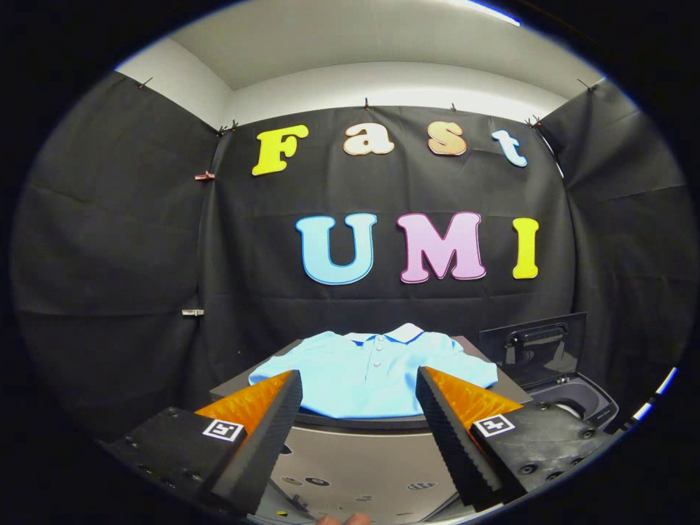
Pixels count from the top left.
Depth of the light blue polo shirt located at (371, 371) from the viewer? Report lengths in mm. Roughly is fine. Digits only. 291
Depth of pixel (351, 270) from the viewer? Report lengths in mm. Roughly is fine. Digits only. 945
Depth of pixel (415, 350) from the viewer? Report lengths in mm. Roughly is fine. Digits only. 338
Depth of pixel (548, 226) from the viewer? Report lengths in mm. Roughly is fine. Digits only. 845
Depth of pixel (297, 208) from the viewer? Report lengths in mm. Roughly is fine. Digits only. 989
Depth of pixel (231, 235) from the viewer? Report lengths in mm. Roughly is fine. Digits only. 1014
